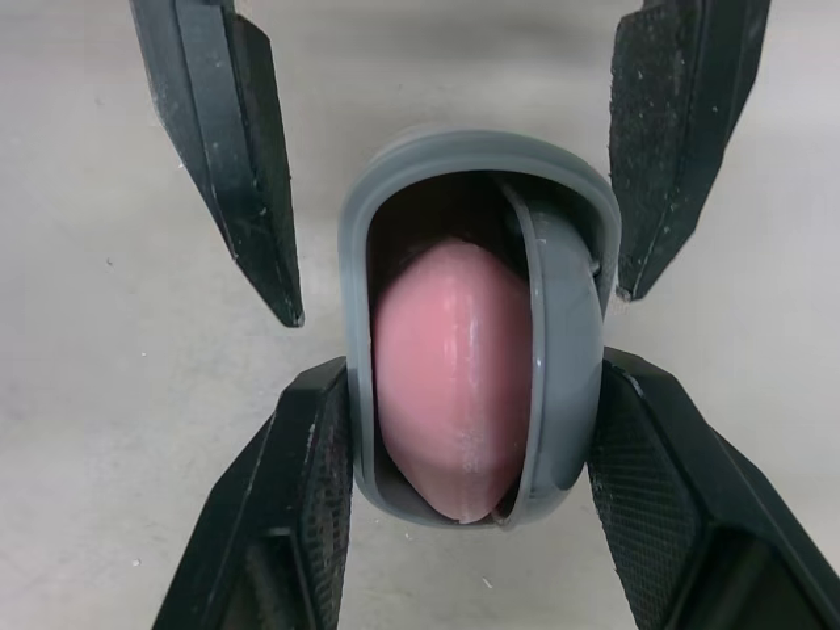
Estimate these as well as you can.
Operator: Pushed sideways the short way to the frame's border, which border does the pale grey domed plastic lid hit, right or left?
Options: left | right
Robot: right
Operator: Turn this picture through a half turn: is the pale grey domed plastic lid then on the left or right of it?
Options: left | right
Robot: left
